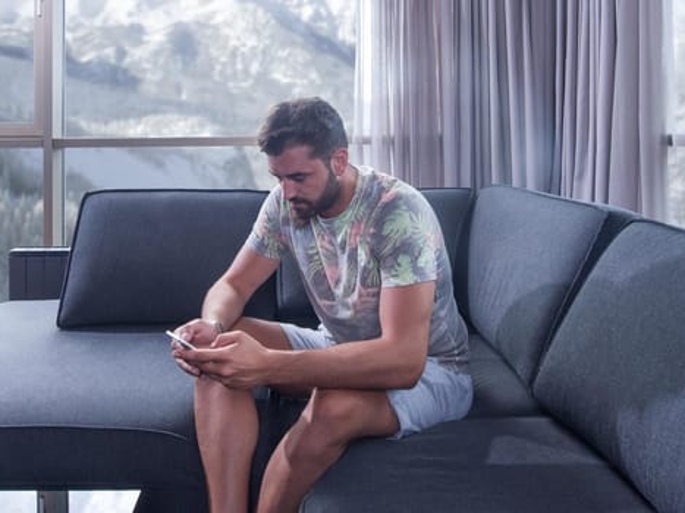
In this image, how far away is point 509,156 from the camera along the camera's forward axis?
3798 millimetres

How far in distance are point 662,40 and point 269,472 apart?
188cm

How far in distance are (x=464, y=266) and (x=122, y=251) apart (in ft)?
3.01

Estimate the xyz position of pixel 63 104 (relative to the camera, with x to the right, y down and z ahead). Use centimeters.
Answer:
(-122, -67, 433)

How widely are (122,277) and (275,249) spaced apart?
593 millimetres

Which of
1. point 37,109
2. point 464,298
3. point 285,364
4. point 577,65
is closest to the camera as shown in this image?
point 285,364

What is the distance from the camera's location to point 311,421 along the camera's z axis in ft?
5.15

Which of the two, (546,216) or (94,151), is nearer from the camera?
(546,216)

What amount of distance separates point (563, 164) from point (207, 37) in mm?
1922

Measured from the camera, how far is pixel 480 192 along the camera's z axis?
109 inches

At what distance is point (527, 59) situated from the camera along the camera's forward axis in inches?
143

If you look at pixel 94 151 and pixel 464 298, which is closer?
pixel 464 298

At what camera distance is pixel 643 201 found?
2893mm

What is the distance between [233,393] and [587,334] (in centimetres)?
65

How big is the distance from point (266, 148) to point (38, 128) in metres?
2.60

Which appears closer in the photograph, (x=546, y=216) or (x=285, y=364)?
(x=285, y=364)

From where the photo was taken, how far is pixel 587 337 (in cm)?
159

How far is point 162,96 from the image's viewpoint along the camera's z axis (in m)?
4.59

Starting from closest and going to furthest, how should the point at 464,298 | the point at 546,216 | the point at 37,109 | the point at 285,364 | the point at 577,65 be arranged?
the point at 285,364 → the point at 546,216 → the point at 464,298 → the point at 577,65 → the point at 37,109

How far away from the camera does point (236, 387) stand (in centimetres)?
172

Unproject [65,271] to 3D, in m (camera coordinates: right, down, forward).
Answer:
(-0.78, 0.04, 2.80)

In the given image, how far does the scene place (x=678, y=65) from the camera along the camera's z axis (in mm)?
2916

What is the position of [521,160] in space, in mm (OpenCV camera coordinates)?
(702, -378, 3723)
